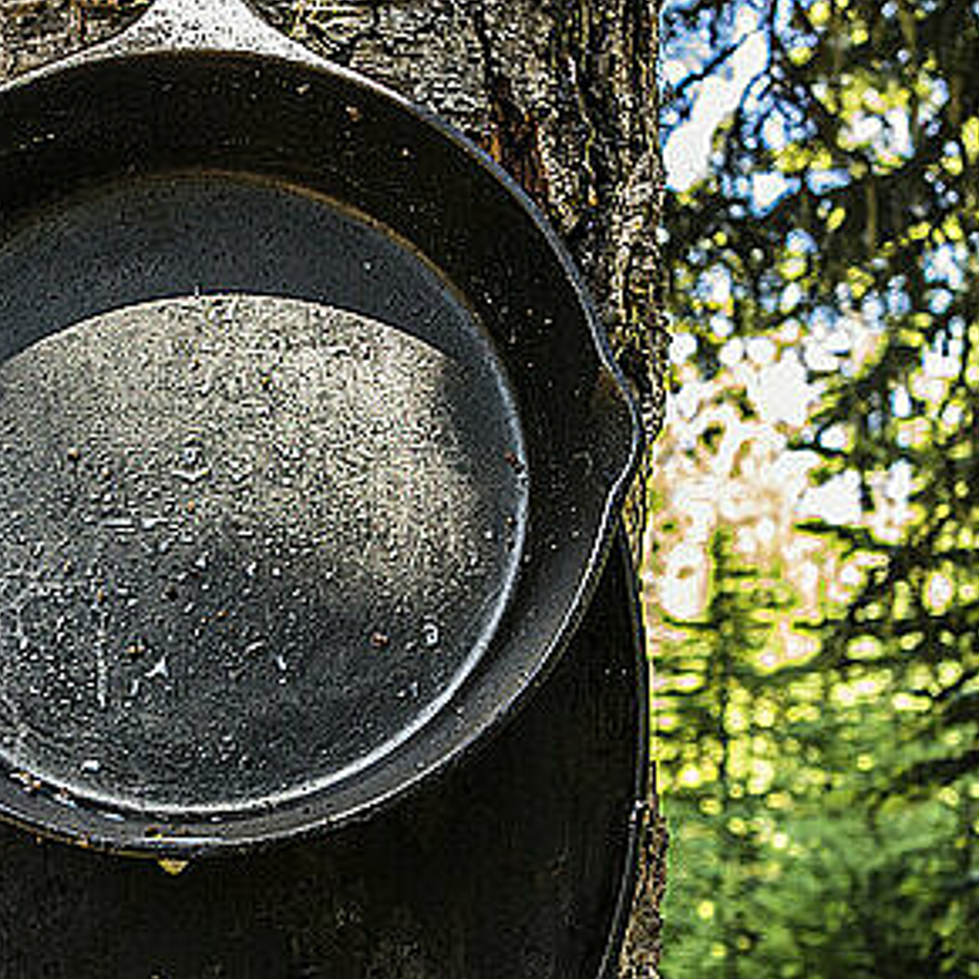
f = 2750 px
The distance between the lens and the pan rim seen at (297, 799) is 36 in.
